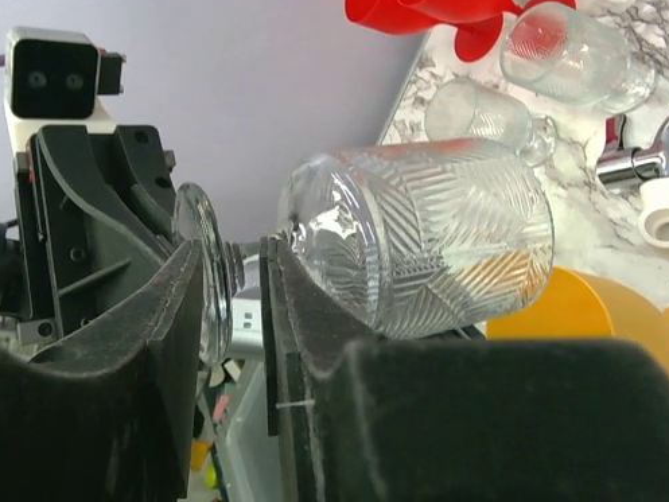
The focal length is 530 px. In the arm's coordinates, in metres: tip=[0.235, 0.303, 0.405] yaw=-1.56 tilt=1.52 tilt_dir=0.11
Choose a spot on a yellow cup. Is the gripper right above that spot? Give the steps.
Yellow cup: pixel (580, 306)
Where the gripper would land: right of the image
Error right in the image ≈ -0.053 m
Error up in the image ≈ 0.041 m
Image right, in the arm's axes = (cos(yaw), sin(yaw)) = (cos(-1.56), sin(-1.56)) = (0.011, -1.000)
Image up, in the arm's axes = (-sin(yaw), cos(yaw)) = (1.000, 0.011)
Move = error right × image right + error up × image up = -0.053 × (0.011, -1.000) + 0.041 × (1.000, 0.011) = (0.040, 0.053) m
Goal = tip + move = (0.235, 0.303) + (0.040, 0.053) = (0.275, 0.356) m
Distance to move = √(0.040² + 0.053²) = 0.066 m
Lined up (within 0.02 m)? 0.066 ≥ 0.02, so no
